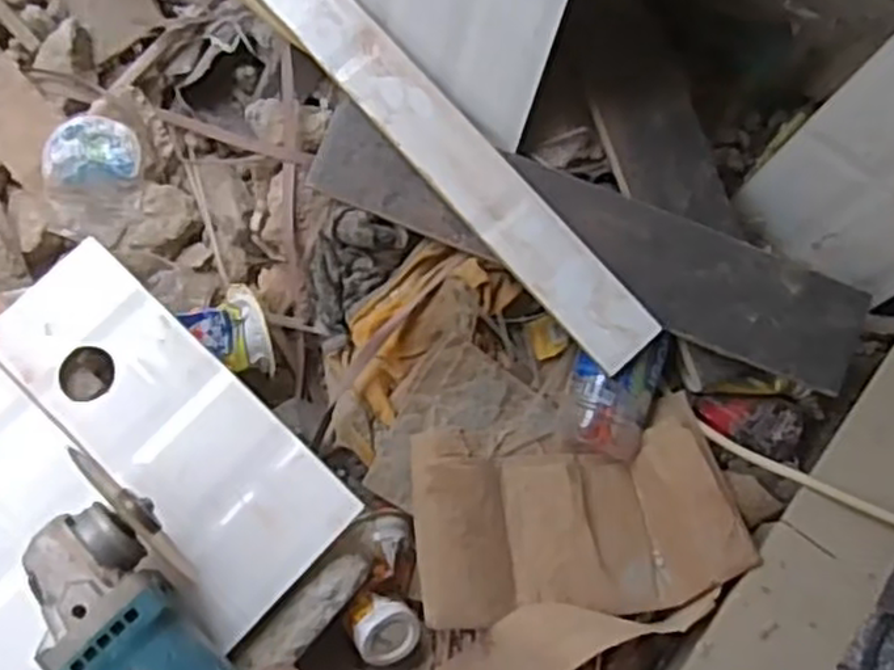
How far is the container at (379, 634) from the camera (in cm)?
56.7
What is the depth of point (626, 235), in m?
0.599
